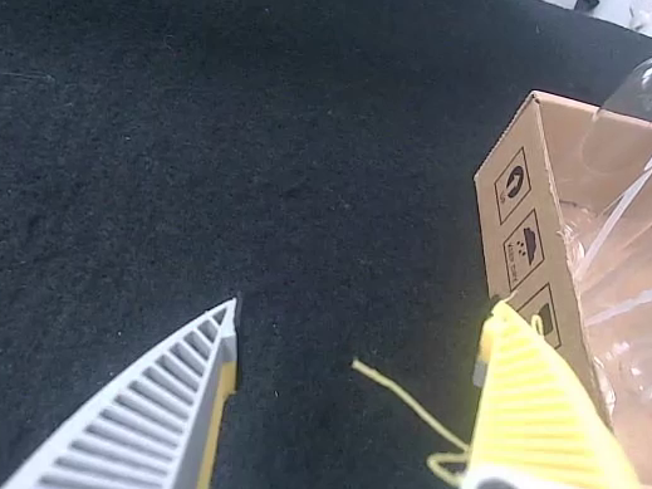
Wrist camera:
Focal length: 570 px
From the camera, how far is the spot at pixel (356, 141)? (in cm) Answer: 26.8 cm.
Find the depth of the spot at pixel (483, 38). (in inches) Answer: 13.8 in.
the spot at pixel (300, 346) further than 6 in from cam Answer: Yes.
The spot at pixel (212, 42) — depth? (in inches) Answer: 11.3 in.
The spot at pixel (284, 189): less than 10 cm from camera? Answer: No.
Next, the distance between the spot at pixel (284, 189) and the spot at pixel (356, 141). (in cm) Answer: 4.9 cm.
